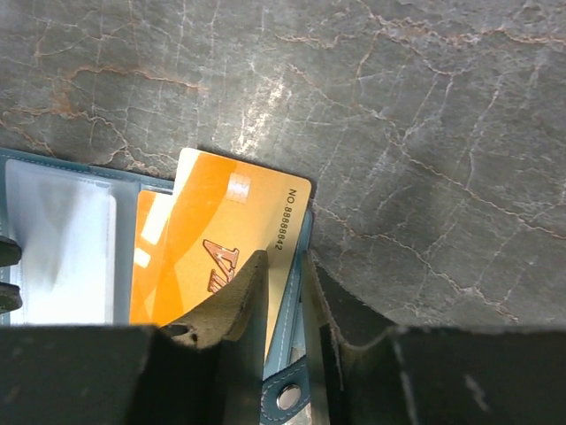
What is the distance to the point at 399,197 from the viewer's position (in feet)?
0.461

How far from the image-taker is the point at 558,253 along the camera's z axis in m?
0.130

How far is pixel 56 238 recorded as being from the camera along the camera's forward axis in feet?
0.569

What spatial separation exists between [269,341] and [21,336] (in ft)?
0.434

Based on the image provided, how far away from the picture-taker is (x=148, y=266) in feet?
0.537

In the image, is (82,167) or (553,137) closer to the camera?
(553,137)

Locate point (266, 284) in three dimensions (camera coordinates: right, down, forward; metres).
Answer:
(-0.006, 0.025, 0.133)

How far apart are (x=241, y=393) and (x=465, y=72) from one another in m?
0.121

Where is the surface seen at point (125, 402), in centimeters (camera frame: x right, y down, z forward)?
(-1.2, 1.5, 3.0)

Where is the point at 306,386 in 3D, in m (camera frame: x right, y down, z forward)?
(0.010, 0.075, 0.165)

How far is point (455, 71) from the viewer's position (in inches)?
4.99

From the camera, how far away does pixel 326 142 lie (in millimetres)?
143

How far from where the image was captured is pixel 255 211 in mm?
151

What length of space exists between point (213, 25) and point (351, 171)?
3.00 inches

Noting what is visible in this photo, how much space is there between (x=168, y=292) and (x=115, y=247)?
0.030 m

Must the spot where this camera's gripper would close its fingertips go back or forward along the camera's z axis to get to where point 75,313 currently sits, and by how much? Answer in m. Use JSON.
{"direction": "forward", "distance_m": 0.030}

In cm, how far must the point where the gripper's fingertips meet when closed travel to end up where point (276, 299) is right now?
1.9

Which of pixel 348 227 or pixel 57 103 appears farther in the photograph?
pixel 57 103

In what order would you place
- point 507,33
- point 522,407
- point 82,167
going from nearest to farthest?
point 522,407
point 507,33
point 82,167

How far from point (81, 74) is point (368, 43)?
121 mm

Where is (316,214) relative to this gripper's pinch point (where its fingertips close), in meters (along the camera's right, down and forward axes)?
(0.012, -0.017, 0.001)

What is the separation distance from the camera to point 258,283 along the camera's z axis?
0.346 feet

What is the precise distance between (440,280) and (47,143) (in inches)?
7.13

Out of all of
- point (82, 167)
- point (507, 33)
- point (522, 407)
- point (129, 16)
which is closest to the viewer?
point (522, 407)

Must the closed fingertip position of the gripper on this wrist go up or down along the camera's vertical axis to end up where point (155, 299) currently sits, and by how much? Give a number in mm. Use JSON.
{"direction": "down", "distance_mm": 20}

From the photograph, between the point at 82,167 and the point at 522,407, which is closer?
the point at 522,407

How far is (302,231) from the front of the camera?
151 mm
